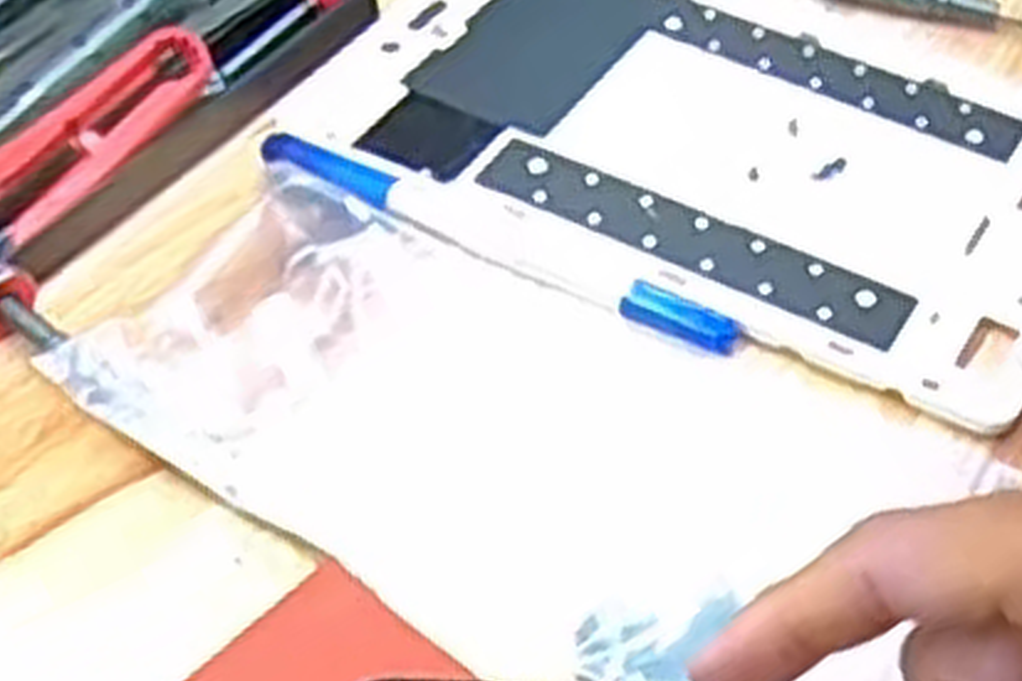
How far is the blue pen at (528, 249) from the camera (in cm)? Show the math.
Edges: (269, 137), (741, 344)
Physical span across the line of sight ≈ 12.5 cm
Span in pixels = √((741 - 269)² + (344 - 137)²) = 515 px
Focal length ≈ 1590 px
Distance = focal length × physical span / span in pixels = 1590 × 12.5 / 515 = 38.6 cm
